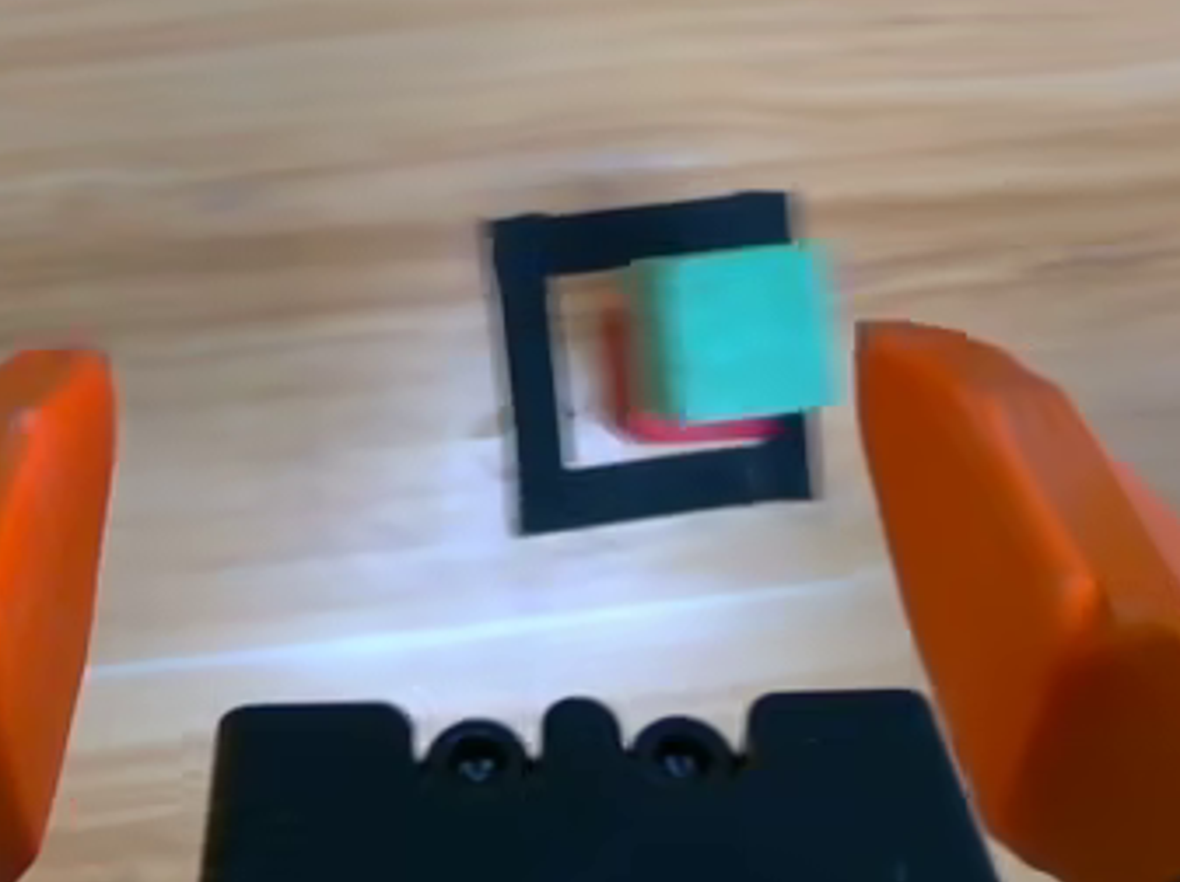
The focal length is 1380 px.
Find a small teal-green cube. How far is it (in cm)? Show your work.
Location: (737, 327)
Edges: (639, 341), (827, 327)
Span in pixels = √((827 - 639)² + (341 - 327)²) = 189 px
Real span ≈ 5.0 cm
Distance from the camera = focal length · real span / span in pixels = 1380 · 5.0 / 189 = 36.5 cm
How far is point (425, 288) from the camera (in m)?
0.443
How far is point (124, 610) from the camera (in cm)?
44.0
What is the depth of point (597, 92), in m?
0.445
